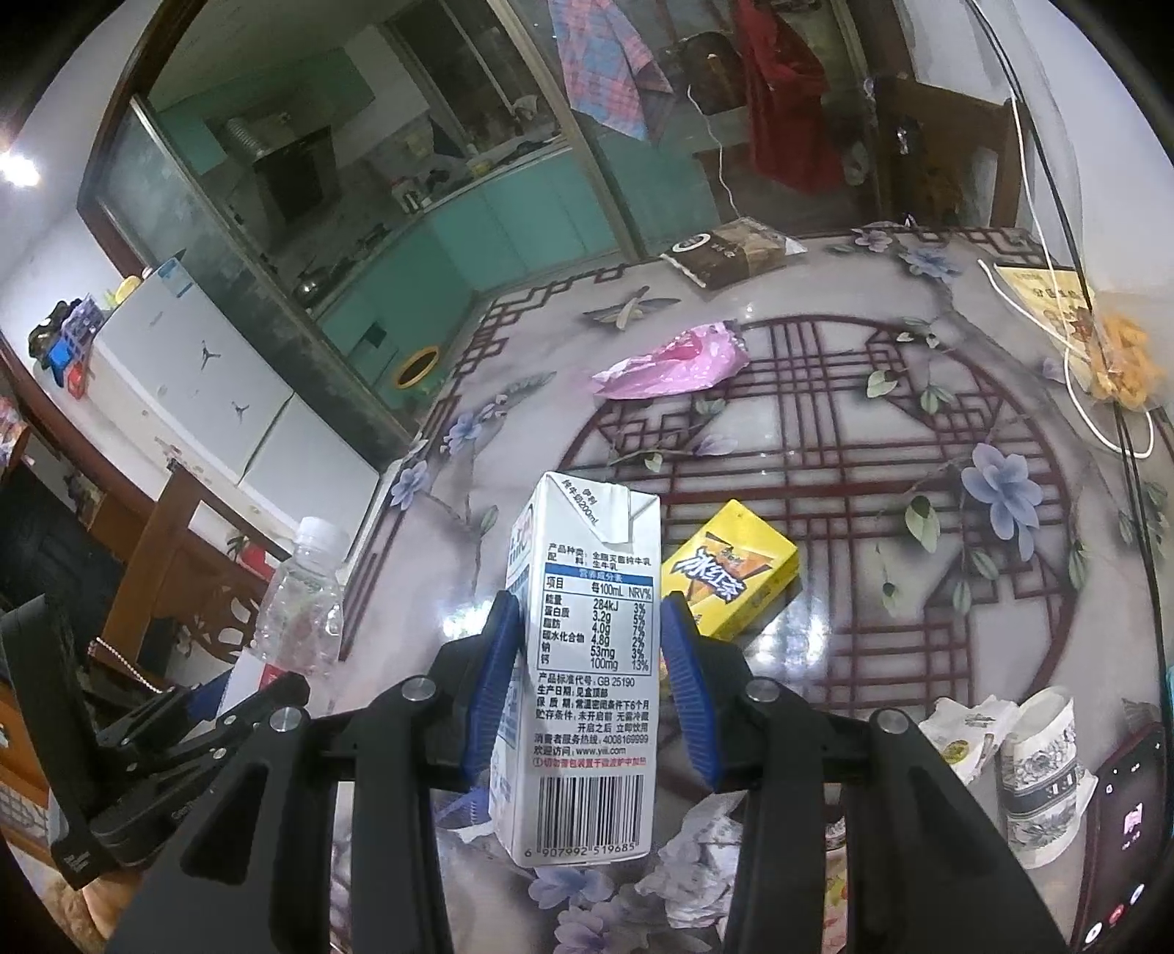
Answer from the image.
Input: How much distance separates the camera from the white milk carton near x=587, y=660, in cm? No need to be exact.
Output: approximately 11 cm
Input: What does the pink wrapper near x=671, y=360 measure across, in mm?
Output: approximately 48 mm
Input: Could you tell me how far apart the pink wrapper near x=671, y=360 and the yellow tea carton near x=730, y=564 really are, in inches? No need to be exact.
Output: approximately 8 in
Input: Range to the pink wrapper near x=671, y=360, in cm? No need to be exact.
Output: approximately 39 cm
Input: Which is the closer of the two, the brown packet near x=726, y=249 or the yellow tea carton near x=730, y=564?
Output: the yellow tea carton
